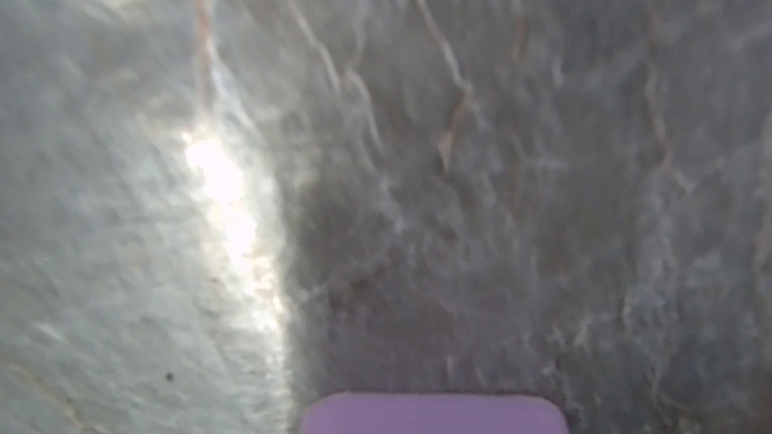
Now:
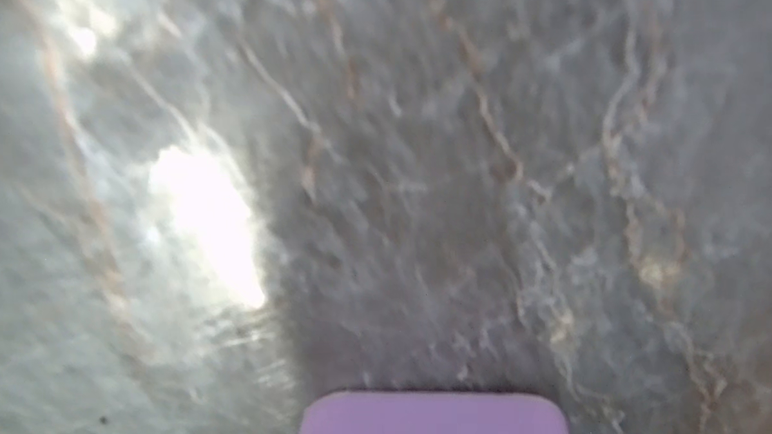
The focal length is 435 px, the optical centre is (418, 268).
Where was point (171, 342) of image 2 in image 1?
[258, 303]
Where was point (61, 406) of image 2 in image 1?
[129, 358]
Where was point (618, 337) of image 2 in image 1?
[717, 348]
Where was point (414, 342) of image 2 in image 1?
[508, 330]
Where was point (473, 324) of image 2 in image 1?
[574, 318]
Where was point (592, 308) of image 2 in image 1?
[699, 314]
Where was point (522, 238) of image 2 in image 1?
[650, 233]
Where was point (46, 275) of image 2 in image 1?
[145, 216]
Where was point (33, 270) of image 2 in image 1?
[133, 209]
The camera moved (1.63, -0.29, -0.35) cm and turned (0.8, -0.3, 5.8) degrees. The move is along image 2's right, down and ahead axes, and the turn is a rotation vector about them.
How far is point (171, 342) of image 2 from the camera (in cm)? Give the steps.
In image 1: (258, 303)
Lens distortion: small
With the camera's turn undone = (258, 303) rotated by (-0.8, 0.3, -5.8) degrees = (265, 325)
Disparity in x = 265 − 171 = 94 px
Pixels from centre = 265 − 418 = -153 px
Depth = (focal length × move right − pixels from centre × move ahead) ÷ disparity = (435 × 1.63 − (-153) × (-0.35)) ÷ 94 = (709.05 − 53.55) ÷ 94 = 655.5 ÷ 94 = 7.0 cm
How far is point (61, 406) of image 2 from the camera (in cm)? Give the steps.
In image 1: (129, 358)
Lens distortion: small, but non-square pixels can throw off triangulation
Depth ≈ 7.5 cm
